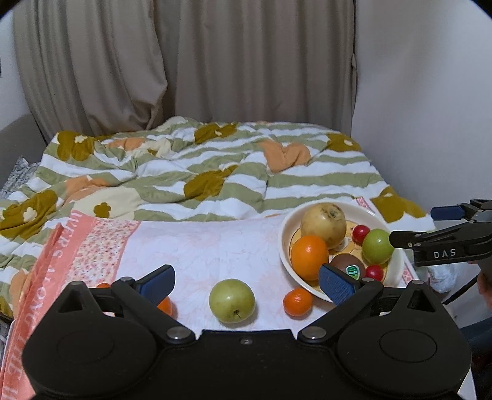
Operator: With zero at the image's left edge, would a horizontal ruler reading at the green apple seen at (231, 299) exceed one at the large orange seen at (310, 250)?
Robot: no
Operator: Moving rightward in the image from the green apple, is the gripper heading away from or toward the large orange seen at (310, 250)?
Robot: toward
